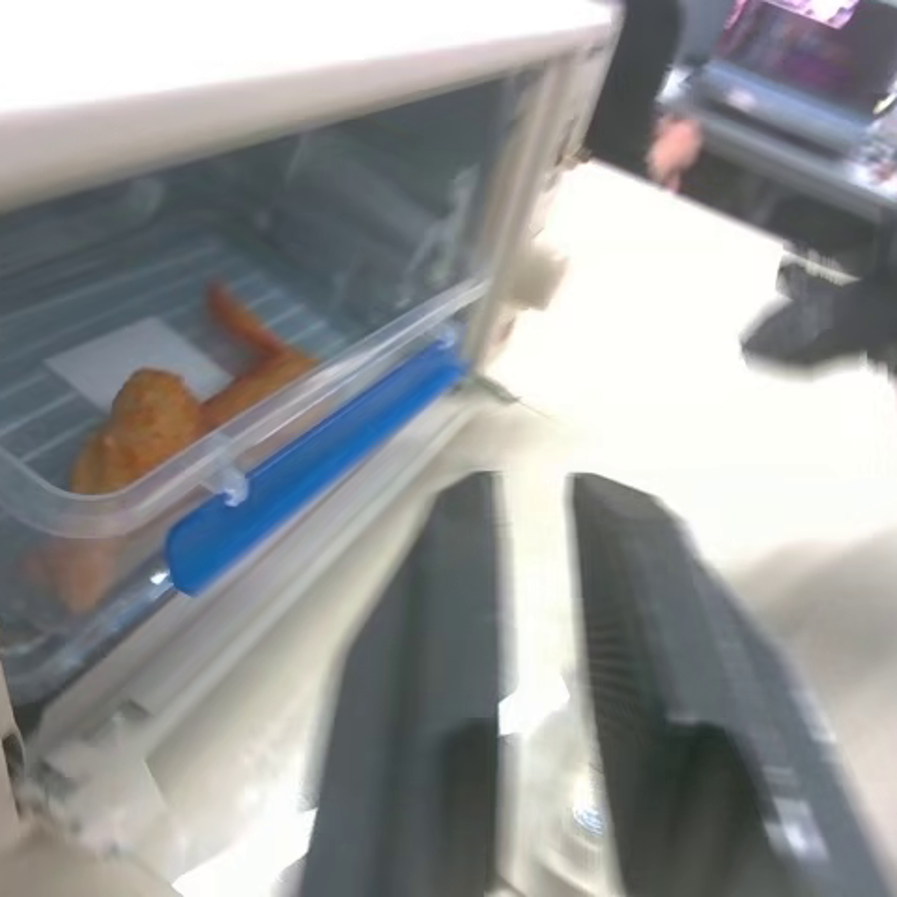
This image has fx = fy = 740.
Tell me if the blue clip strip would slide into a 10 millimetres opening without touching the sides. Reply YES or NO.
NO
